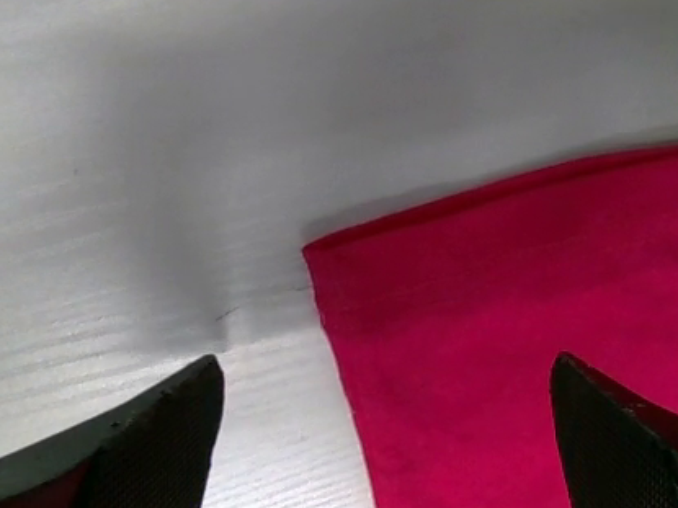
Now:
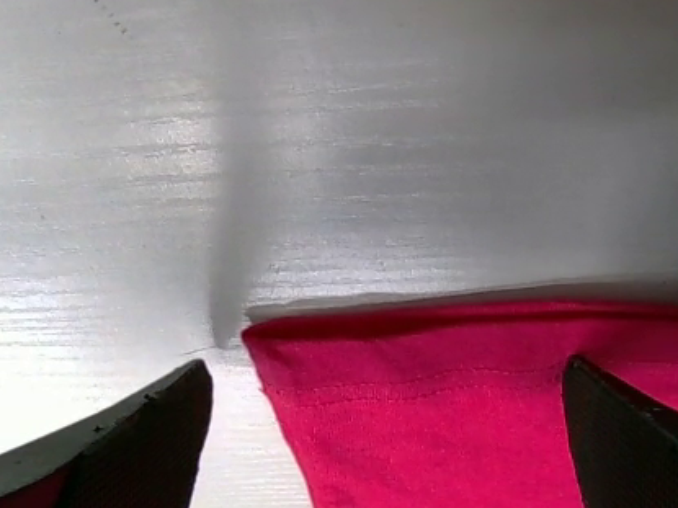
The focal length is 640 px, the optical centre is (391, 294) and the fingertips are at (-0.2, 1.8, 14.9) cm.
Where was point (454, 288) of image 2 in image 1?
[478, 166]
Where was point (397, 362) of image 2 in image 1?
[436, 262]
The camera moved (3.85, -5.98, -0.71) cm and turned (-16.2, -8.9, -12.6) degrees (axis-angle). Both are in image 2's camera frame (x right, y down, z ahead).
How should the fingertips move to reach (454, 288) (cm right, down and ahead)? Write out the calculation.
In image 1: (478, 166)
Lens distortion: small
Corrected for the turn = (478, 166) rotated by (16.2, 8.9, 12.6) degrees = (649, -9)
Shift in y = -9 - 288 = -297 px
Pixels from centre = -9 - 294 = -303 px
Depth = (focal length * move down - pixels from centre * move ahead) / shift = (640 * (-5.98) - (-303) * (-0.71)) / (-297) = (-3827.2 - 215.13) / (-297) = -4042.33 / (-297) = 13.6 cm
Right of the camera = (x - centre x) * depth / focal length = (454 - 391) * 13.6 / 640 = 1.3 cm
Down from the camera = (y - centre y) * depth / focal length = (288 - 294) * 13.6 / 640 = -0.1 cm
From the fingertips = (right, down, depth) - fingertips = (1.3, -0.1, 13.6) - (-0.2, 1.8, 14.9) = (1.5, -1.9, -1.3) cm
Would the fingertips close on that exact spot? no
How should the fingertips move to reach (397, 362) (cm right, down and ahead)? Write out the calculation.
In image 1: (436, 262)
Lens distortion: small
Corrected for the turn = (436, 262) rotated by (16.2, 8.9, 12.6) degrees = (570, 94)
Shift in y = 94 - 362 = -268 px
Pixels from centre = 94 - 294 = -200 px
Depth = (focal length * move down - pixels from centre * move ahead) / shift = (640 * (-5.98) - (-200) * (-0.71)) / (-268) = (-3827.2 - 142) / (-268) = -3969.2 / (-268) = 14.8 cm
Right of the camera = (x - centre x) * depth / focal length = (397 - 391) * 14.8 / 640 = 0.1 cm
Down from the camera = (y - centre y) * depth / focal length = (362 - 294) * 14.8 / 640 = 1.6 cm
From the fingertips = (right, down, depth) - fingertips = (0.1, 1.6, 14.8) - (-0.2, 1.8, 14.9) = (0.3, -0.2, -0.1) cm
Would the fingertips close on that exact spot? yes
